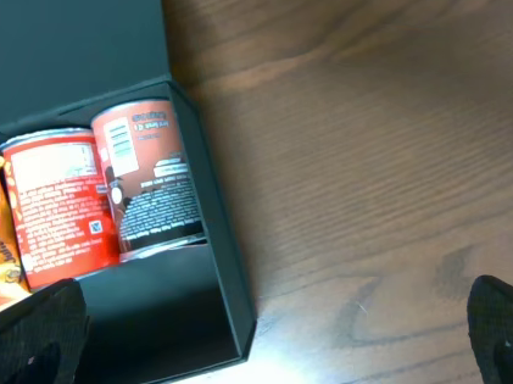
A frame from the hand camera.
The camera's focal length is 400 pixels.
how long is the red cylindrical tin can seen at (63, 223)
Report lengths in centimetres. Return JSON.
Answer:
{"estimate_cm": 9.8}
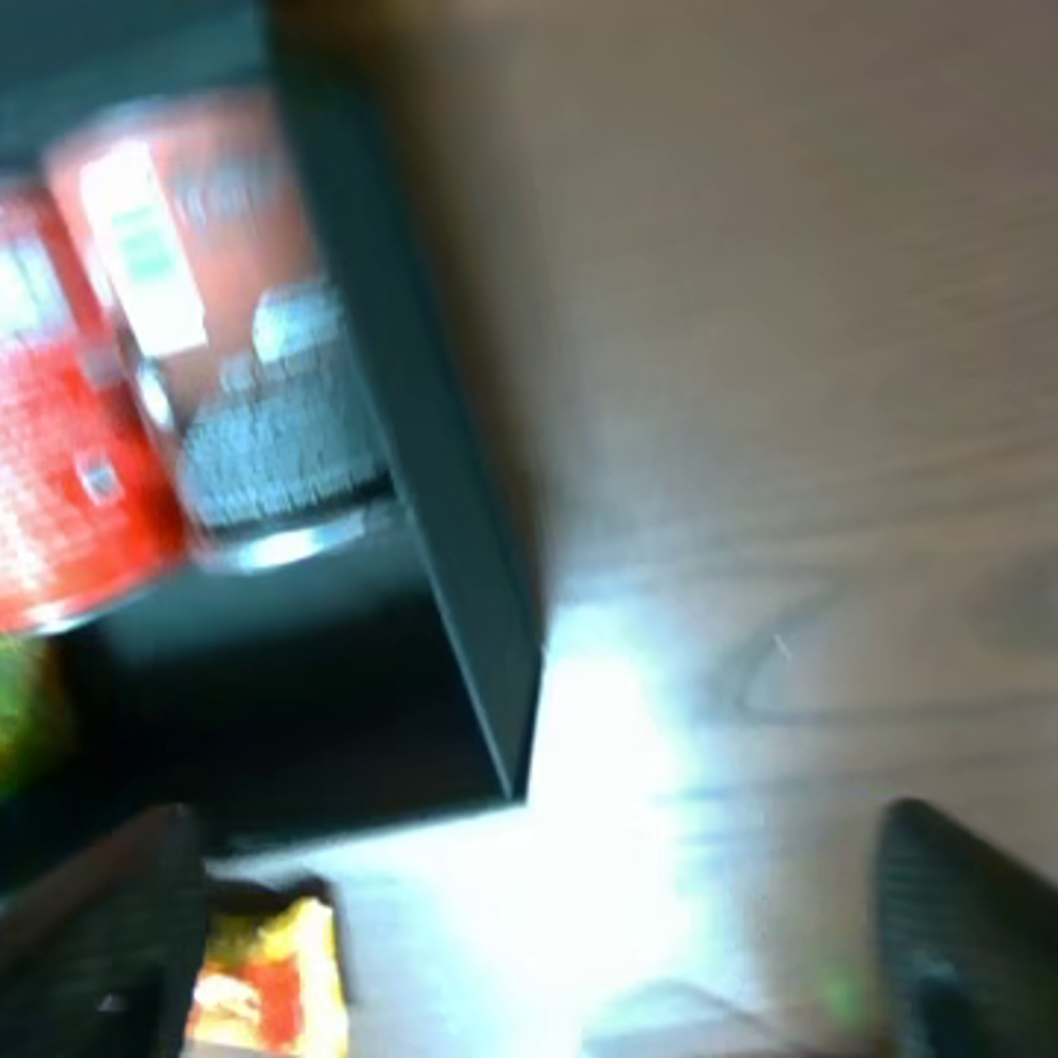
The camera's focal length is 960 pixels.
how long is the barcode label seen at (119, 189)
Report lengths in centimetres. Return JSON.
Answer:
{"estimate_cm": 4.3}
